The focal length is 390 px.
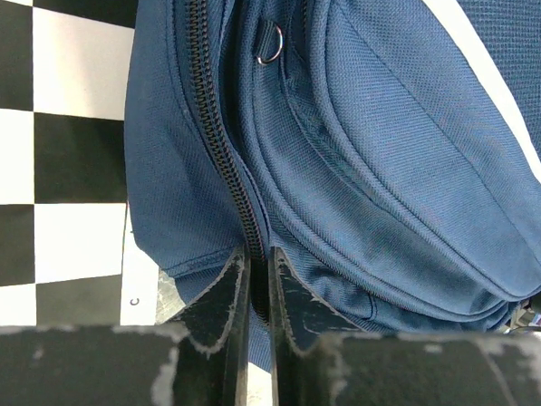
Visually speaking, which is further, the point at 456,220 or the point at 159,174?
the point at 456,220

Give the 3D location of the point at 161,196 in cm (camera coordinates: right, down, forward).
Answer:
(-3.9, -0.2, 13.9)

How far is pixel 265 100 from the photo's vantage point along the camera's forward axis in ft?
0.41

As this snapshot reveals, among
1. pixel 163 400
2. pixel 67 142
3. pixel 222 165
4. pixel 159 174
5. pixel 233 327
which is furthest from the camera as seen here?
pixel 67 142

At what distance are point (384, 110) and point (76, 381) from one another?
0.12 m

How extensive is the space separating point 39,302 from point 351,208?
5.59 inches

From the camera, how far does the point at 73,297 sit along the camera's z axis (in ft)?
0.59

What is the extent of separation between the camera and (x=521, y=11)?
148 millimetres

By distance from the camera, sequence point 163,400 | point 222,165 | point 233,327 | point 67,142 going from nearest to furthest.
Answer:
point 163,400
point 233,327
point 222,165
point 67,142

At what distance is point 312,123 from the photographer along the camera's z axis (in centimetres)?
12.9

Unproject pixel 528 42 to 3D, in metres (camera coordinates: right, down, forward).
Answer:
(0.101, -0.063, 0.153)

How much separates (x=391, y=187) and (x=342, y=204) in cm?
1.9

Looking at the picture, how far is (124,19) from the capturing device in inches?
6.06

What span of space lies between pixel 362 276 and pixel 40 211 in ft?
0.45

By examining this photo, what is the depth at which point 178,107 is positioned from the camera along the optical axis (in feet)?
0.38

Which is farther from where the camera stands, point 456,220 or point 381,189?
point 456,220

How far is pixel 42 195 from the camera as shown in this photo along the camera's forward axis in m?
0.16

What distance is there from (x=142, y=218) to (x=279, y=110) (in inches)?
2.63

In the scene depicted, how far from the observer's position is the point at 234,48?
119 mm

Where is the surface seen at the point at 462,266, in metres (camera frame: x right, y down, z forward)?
(0.087, 0.029, 0.178)

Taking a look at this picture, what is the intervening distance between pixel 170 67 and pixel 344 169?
0.07 m

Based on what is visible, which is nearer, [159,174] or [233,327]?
[233,327]

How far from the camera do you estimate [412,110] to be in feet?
0.45
